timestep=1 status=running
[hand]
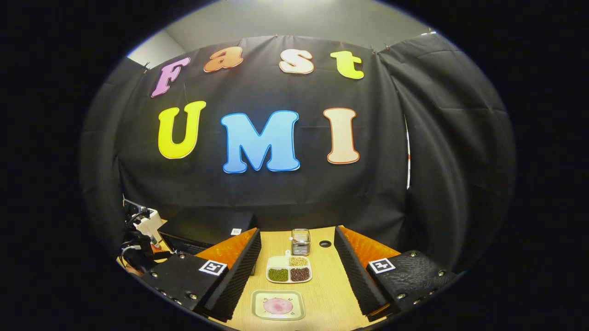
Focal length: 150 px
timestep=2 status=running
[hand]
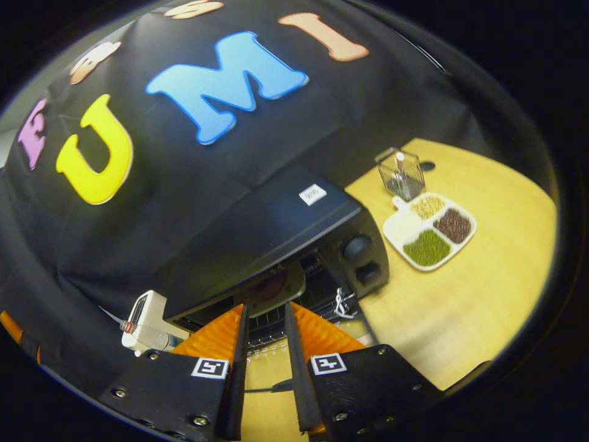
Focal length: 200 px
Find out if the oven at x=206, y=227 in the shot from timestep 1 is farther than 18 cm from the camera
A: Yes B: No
A: Yes
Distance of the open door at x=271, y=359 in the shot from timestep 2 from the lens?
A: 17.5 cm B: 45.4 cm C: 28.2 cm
C: 28.2 cm
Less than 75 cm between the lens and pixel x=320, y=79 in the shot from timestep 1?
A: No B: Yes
B: Yes
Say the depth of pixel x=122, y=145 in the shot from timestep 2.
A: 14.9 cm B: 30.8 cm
B: 30.8 cm
